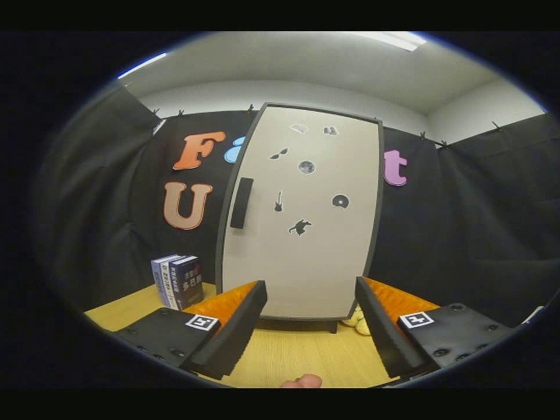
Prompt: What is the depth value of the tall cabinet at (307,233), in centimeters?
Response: Approx. 47.9 centimeters.

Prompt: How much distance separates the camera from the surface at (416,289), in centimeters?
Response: Approx. 83.0 centimeters.

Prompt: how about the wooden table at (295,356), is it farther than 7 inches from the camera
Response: Yep.

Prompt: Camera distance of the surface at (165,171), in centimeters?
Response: Approx. 101.6 centimeters.

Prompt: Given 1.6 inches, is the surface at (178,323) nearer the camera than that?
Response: Nope.

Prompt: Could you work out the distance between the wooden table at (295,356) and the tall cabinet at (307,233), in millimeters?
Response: Approx. 419 millimeters.

